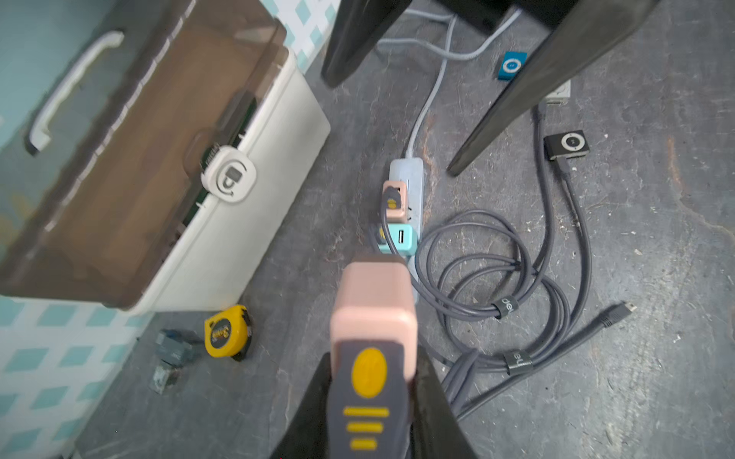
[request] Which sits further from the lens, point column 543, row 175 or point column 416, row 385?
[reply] Farther: point column 543, row 175
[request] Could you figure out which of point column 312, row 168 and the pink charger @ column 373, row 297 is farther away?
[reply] I'd go with point column 312, row 168.
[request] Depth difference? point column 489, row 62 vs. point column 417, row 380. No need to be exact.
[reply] Estimated 304 millimetres.
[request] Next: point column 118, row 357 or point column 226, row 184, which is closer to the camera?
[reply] Point column 226, row 184 is closer to the camera.
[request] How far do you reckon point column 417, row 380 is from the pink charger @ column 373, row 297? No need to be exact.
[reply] 26 millimetres or so.
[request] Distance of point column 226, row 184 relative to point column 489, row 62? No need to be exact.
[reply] My estimate is 393 millimetres.
